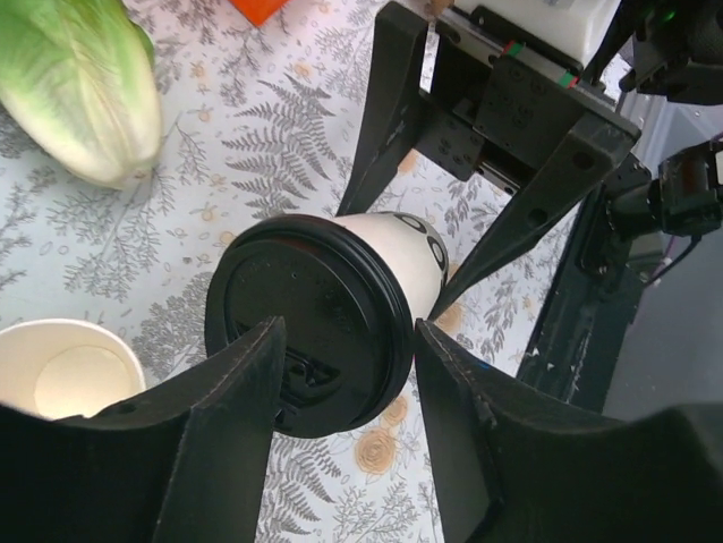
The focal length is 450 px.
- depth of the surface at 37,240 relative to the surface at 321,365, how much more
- Just about 155 mm.
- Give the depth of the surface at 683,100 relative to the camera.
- Looks like 247 mm.
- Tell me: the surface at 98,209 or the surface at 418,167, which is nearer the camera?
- That would be the surface at 98,209.
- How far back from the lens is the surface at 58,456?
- 41 mm or so.
